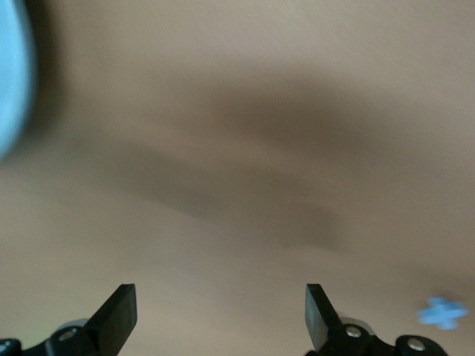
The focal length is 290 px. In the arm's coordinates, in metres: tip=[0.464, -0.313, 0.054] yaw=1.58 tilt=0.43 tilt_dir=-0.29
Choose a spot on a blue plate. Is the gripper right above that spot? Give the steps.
Blue plate: pixel (17, 48)
Spot straight below the gripper: (236, 225)
Gap right in the image ≈ -0.111 m
Gap up in the image ≈ 0.125 m
Image right, in the arm's axes = (cos(yaw), sin(yaw)) = (cos(1.58), sin(1.58)) = (-0.009, 1.000)
Image up, in the arm's axes = (-sin(yaw), cos(yaw)) = (-1.000, -0.009)
Move = gap right × image right + gap up × image up = -0.111 × (-0.009, 1.000) + 0.125 × (-1.000, -0.009) = (-0.124, -0.112) m
Target = tip + move = (0.464, -0.313) + (-0.124, -0.112) = (0.340, -0.425) m
Distance to move = √((-0.124)² + (-0.112)²) = 0.167 m
Lined up (within 0.02 m)? 0.167 ≥ 0.02, so no
